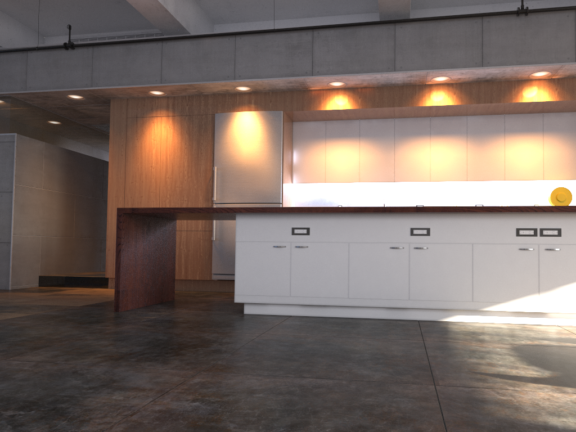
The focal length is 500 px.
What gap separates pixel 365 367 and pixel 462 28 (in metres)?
4.73

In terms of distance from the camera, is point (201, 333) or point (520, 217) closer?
point (201, 333)

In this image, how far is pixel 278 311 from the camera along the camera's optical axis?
4.49 metres

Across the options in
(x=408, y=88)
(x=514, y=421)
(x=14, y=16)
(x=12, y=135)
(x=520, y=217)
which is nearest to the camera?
(x=514, y=421)

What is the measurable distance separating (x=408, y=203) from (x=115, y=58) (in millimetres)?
4455

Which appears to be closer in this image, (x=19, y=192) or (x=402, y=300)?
(x=402, y=300)

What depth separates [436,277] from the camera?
4192 mm

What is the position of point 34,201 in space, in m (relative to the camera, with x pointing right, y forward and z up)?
(-3.98, 7.21, 0.37)

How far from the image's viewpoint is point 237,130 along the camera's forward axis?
673 cm

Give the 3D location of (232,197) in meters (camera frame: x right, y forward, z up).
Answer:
(-1.03, 6.70, 0.39)

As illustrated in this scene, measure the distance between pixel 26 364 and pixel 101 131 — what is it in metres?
7.47

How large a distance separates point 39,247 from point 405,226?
5.68 metres

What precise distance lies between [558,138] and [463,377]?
17.3 feet

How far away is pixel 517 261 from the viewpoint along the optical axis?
13.4ft

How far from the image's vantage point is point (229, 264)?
6669mm

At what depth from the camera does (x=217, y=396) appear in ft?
6.61

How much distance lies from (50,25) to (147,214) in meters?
4.75

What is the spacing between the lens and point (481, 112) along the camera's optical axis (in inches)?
260

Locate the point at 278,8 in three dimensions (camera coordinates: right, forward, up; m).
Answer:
(-0.43, 6.99, 3.07)

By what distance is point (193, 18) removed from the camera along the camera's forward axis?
679cm

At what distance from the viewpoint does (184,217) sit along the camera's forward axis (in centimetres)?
517

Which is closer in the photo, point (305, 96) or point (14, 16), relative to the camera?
point (305, 96)

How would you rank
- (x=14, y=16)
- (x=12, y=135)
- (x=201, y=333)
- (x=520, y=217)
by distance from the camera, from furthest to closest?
(x=14, y=16) → (x=12, y=135) → (x=520, y=217) → (x=201, y=333)
